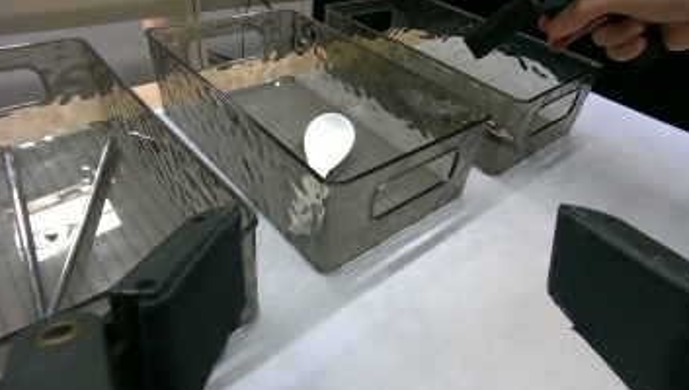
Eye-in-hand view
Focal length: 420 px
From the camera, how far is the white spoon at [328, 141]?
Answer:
363mm
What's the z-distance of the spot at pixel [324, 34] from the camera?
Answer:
418mm
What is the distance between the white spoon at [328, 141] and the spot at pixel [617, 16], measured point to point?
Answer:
254mm
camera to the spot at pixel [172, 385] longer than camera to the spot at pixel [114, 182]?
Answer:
no
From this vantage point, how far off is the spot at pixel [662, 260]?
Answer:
68mm
